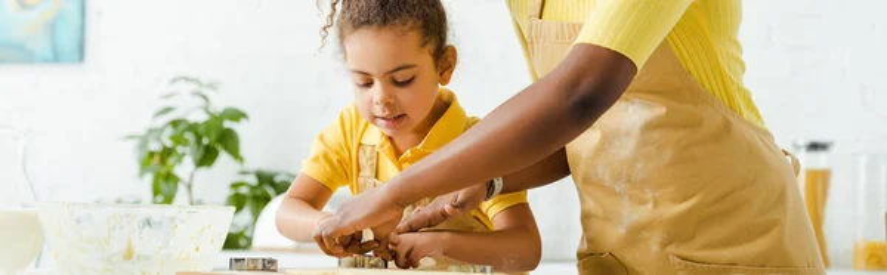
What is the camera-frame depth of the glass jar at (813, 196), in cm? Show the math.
Opposite edges: (831, 141), (826, 267)
Real size across the view: about 30.4 cm
Size in the image = sqrt((831 - 826)^2 + (267 - 141)^2) = 126 px
Focal length: about 1180 px
Distance from the camera = focal length * real size / size in the image = 1180 * 30.4 / 126 = 284.7 cm
